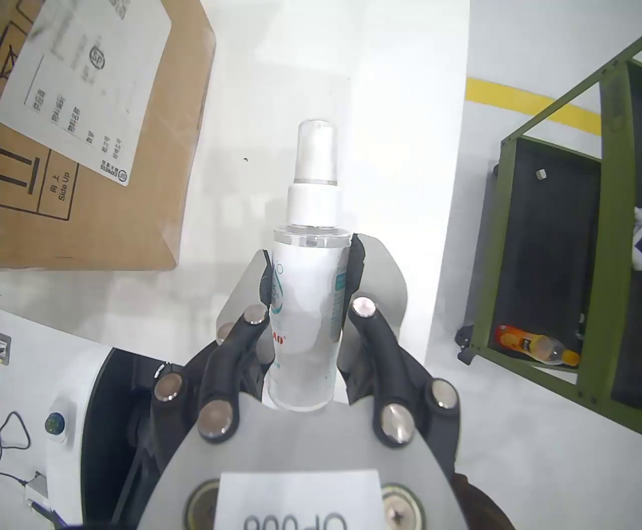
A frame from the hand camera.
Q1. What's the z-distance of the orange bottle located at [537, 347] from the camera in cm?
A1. 55.4

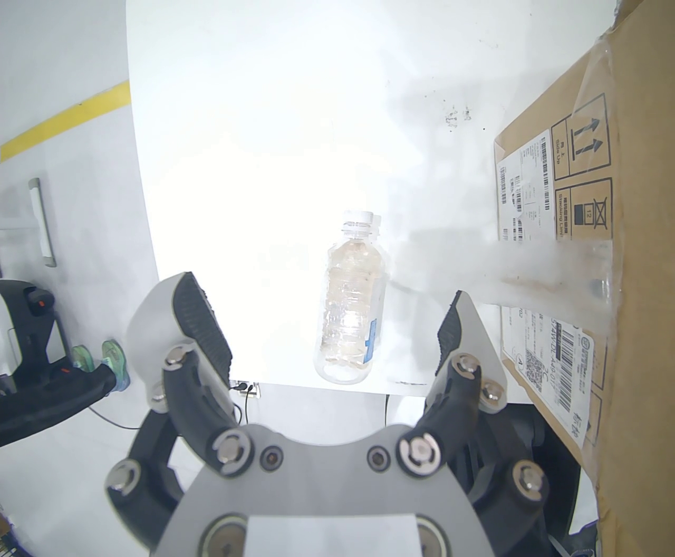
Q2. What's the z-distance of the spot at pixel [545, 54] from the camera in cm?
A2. 21.3

